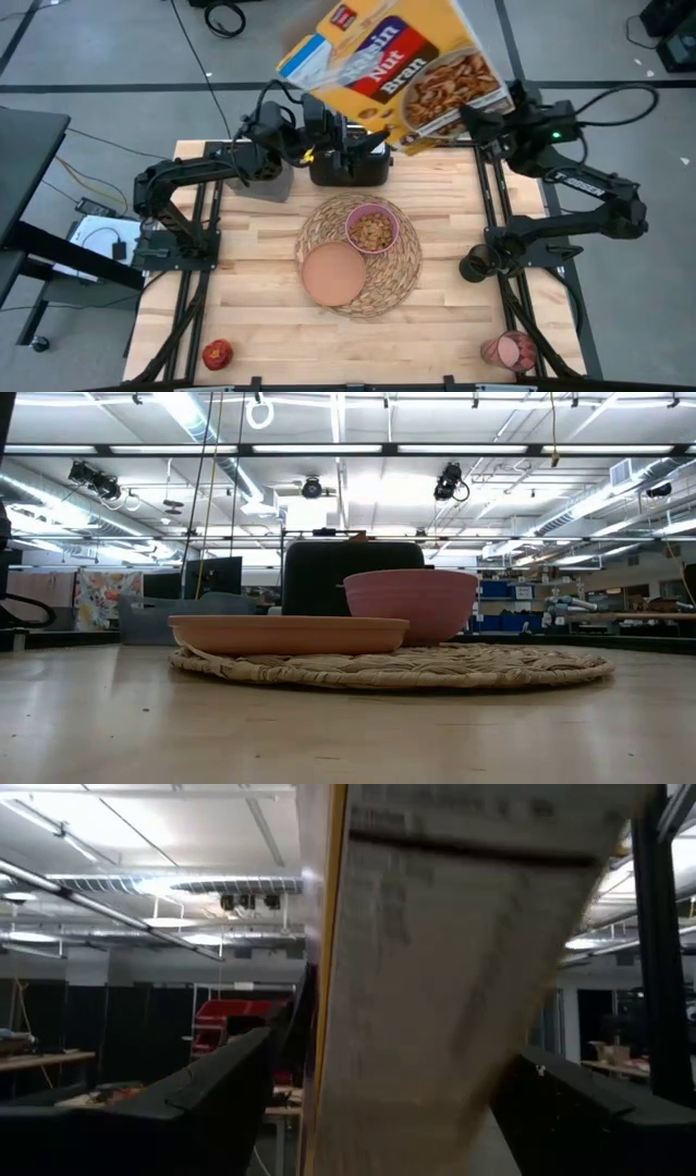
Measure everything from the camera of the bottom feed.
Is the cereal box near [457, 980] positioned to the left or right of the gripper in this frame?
Right
